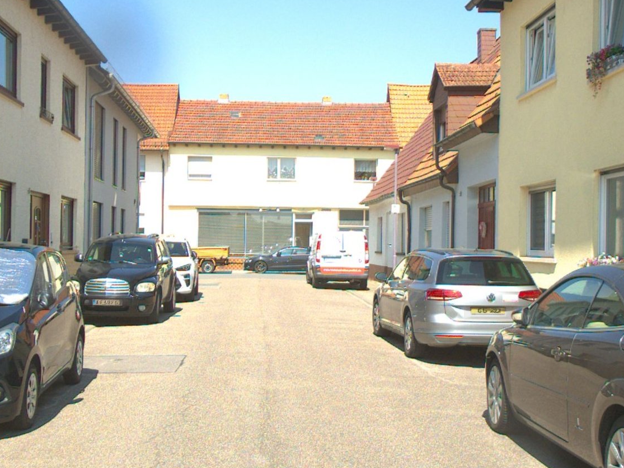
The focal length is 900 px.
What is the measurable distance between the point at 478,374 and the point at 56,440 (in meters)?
5.88

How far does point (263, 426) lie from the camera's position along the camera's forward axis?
24.6 feet

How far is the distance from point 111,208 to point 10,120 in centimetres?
1265

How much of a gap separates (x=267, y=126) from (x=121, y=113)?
1917 centimetres

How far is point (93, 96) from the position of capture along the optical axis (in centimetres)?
2609

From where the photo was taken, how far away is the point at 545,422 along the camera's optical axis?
668 cm

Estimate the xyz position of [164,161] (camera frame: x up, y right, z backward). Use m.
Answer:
(3.74, -7.95, -48.54)

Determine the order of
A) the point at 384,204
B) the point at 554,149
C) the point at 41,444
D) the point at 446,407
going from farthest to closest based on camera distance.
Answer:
the point at 384,204 > the point at 554,149 > the point at 446,407 > the point at 41,444

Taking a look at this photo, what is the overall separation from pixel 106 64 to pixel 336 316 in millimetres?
10362

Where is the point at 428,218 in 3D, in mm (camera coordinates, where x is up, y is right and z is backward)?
(450, 3506, -27407)

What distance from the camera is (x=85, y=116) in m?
25.0

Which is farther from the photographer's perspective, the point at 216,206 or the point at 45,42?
the point at 216,206

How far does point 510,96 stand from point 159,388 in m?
10.8

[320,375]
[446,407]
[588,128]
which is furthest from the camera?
[588,128]

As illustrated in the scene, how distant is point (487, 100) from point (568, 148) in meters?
7.14

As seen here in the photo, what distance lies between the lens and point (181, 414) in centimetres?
805

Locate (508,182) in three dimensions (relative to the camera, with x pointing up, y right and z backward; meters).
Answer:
(0.97, 3.86, -17.92)

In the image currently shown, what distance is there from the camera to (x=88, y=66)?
24.8 meters

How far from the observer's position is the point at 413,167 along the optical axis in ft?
99.8

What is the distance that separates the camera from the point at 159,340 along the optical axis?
1414 centimetres

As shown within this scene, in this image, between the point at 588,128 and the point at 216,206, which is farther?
the point at 216,206

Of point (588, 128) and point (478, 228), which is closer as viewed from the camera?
point (588, 128)

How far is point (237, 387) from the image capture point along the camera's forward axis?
9539 millimetres
